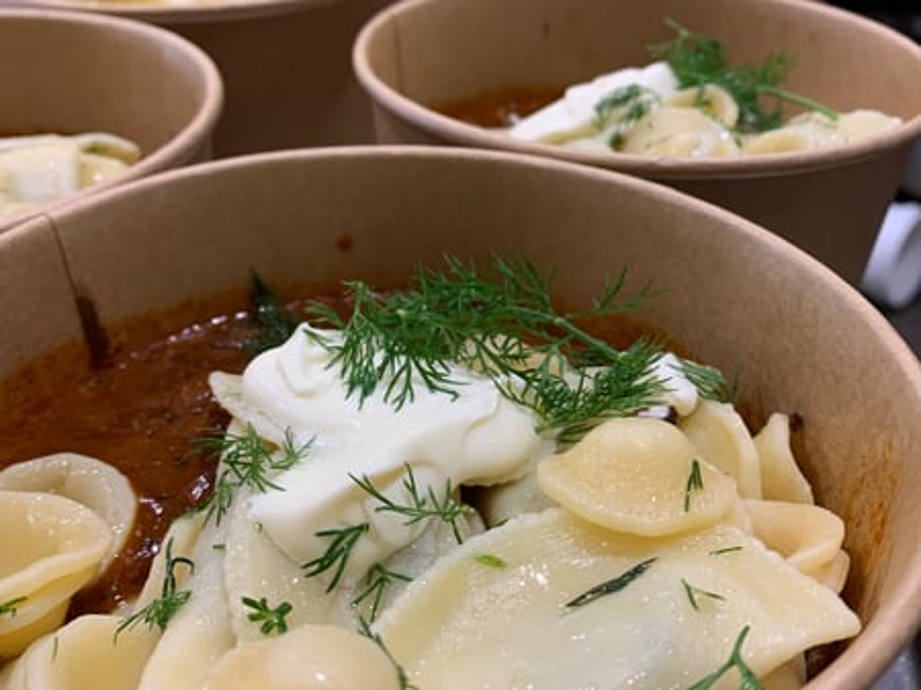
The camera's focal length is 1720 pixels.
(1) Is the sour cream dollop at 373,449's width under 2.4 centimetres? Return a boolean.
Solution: False
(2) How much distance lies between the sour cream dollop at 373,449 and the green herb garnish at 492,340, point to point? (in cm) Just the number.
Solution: 3.3
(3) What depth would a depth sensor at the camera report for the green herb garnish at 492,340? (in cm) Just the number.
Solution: 25.8
